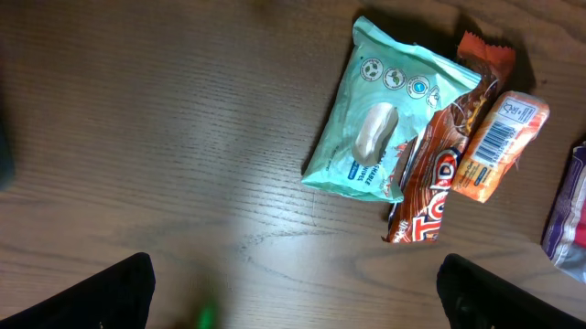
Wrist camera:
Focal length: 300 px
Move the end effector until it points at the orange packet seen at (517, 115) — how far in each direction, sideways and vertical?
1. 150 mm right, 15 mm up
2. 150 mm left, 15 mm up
1.
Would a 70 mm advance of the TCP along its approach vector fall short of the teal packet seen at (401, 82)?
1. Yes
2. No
1.
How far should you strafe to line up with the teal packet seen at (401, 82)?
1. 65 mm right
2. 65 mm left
1.
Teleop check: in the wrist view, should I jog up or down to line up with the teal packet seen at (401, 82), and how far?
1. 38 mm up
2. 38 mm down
1.
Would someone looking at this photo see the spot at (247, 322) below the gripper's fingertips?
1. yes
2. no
1.
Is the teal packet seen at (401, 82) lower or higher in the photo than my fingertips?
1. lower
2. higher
2.
